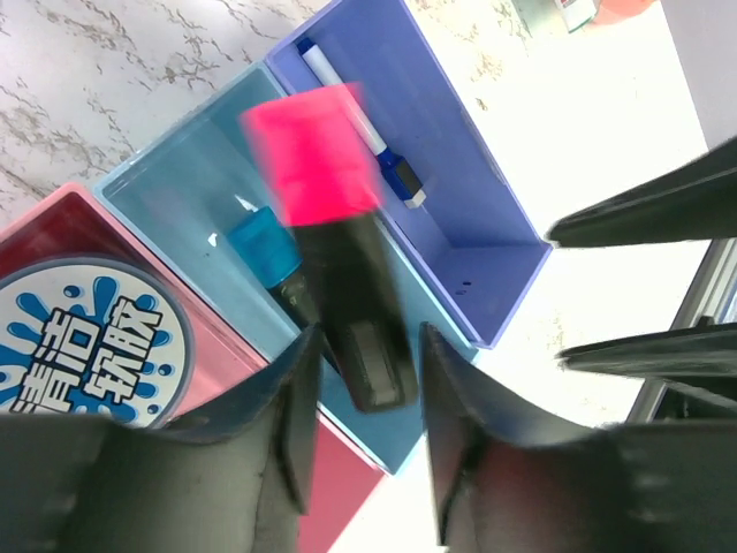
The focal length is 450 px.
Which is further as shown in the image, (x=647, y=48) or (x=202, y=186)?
(x=647, y=48)

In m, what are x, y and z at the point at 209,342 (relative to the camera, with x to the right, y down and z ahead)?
(-0.082, 0.032, 0.223)

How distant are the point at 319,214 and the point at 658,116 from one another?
48.3 centimetres

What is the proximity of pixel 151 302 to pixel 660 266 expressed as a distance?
513 millimetres

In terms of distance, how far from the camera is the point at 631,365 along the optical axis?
0.122 meters

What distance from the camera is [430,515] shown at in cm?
32.2

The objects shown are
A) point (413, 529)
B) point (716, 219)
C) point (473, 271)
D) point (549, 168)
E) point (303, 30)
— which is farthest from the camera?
point (549, 168)

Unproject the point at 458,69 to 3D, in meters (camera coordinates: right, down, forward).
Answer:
(0.057, -0.142, 0.307)

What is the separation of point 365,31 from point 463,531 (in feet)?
0.714

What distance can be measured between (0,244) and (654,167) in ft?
1.745

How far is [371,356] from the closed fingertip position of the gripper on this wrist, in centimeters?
1.0

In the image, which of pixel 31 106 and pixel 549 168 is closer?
pixel 31 106

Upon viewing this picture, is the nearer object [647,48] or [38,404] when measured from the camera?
[38,404]

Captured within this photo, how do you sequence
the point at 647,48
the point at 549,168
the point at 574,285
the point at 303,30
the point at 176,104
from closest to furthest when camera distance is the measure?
the point at 303,30 → the point at 176,104 → the point at 549,168 → the point at 574,285 → the point at 647,48

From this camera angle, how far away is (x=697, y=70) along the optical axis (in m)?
0.533

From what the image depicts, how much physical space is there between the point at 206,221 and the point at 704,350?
202mm

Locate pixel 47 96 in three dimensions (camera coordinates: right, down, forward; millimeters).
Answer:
(-135, -75, 185)

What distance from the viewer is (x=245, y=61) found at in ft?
0.746

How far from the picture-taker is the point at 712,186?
0.120m

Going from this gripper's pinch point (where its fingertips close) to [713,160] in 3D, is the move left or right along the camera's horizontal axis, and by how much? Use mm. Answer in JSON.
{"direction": "right", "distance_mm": 93}

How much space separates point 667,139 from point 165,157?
49.8 centimetres

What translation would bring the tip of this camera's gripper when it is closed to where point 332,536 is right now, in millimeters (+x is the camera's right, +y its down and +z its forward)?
(-17, 91, 42)

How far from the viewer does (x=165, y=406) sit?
148 mm

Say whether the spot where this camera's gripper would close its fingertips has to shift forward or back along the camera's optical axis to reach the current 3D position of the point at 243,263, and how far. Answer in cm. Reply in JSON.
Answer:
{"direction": "forward", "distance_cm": 8.2}

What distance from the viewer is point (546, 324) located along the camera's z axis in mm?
380

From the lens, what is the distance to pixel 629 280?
1.484ft

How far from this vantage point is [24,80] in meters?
0.180
